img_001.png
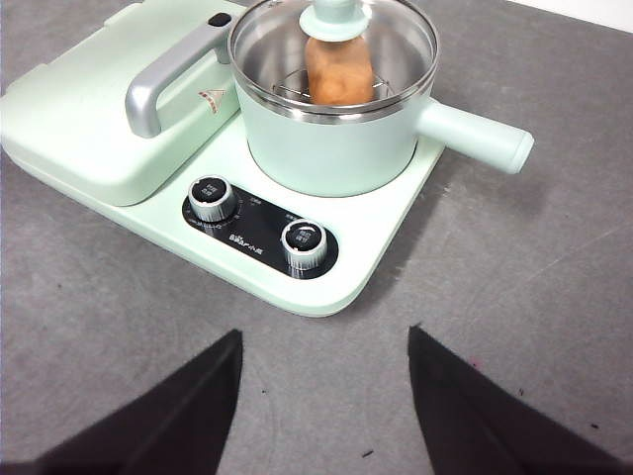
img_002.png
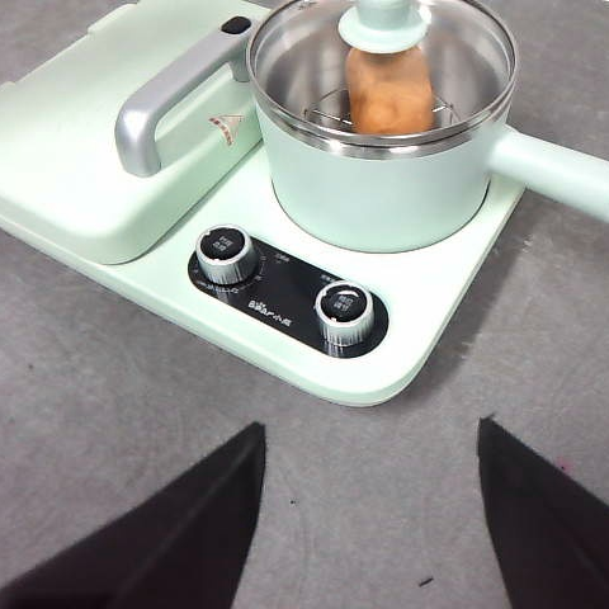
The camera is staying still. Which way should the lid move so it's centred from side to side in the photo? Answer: Right
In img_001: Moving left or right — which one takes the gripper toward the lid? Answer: Left
